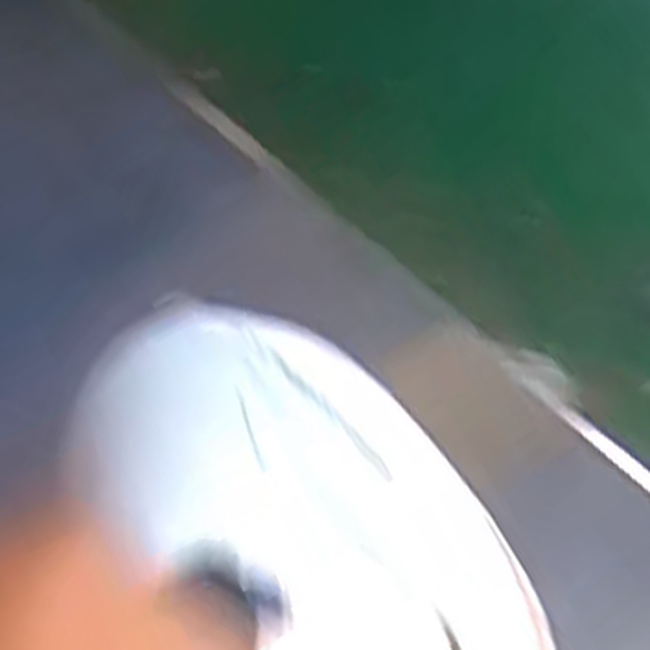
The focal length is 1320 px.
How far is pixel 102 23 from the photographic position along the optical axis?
654mm

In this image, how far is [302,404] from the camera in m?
0.28

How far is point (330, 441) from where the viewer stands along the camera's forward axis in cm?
27.3

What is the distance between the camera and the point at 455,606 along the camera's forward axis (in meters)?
0.26

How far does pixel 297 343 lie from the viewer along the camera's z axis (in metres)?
0.30
